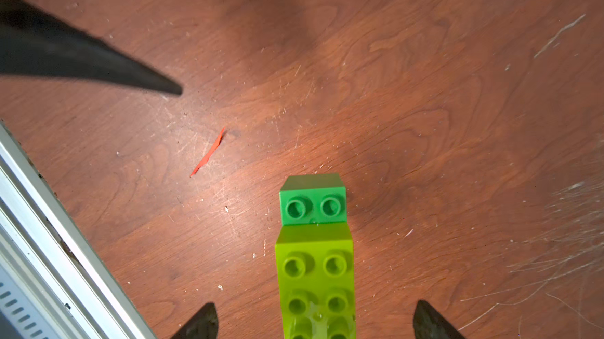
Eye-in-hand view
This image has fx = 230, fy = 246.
the aluminium rail seen at x=53, y=249 forward offset from the fingertips along the tool axis ... 5 inches
the aluminium rail seen at x=53, y=249 sideways distance from gripper ... 12 inches to the left
Wrist image vertical direction from the gripper axis for the dark green brick seen at x=313, y=204 ... Up
